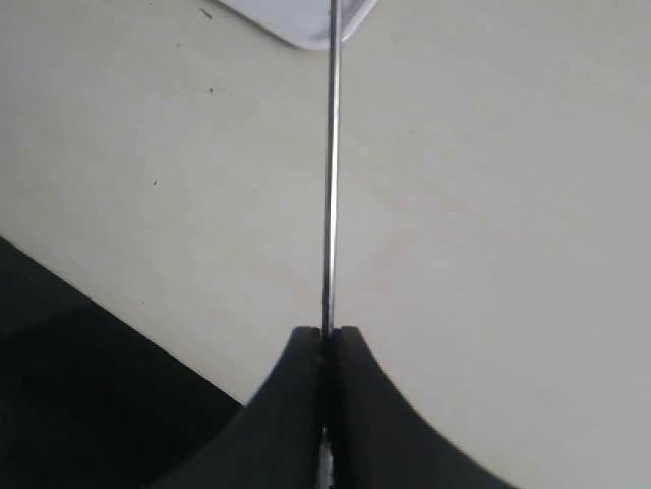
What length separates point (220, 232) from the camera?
33.6cm

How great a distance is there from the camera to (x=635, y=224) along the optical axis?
30.2cm

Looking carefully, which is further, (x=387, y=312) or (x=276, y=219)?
(x=276, y=219)

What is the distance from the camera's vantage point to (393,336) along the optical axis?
1.003 feet

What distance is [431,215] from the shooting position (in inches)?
12.57

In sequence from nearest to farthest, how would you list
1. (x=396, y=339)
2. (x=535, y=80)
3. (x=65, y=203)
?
(x=396, y=339) → (x=535, y=80) → (x=65, y=203)

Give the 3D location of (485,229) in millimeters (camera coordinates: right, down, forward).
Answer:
(101, 3, 313)

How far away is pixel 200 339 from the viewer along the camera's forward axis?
0.321m

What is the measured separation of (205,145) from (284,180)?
63mm

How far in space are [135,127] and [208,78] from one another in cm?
6.3

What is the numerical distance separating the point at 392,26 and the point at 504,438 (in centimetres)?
27.3

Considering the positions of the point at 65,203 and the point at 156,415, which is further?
the point at 65,203

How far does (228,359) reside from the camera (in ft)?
1.037

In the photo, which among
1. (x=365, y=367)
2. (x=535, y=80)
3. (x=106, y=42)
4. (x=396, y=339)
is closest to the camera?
(x=365, y=367)

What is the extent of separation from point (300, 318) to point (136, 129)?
180mm

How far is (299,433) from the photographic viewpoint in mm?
74

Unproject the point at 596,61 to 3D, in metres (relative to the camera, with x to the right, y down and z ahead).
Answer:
(0.176, -0.106, 0.328)

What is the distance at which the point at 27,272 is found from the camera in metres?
0.348

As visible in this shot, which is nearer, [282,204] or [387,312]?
[387,312]

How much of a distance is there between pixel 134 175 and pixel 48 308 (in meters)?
0.105

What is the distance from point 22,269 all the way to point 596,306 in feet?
1.216

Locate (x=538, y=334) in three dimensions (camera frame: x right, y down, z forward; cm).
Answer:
(12.6, 6.4, 29.6)

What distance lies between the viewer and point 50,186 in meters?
0.361
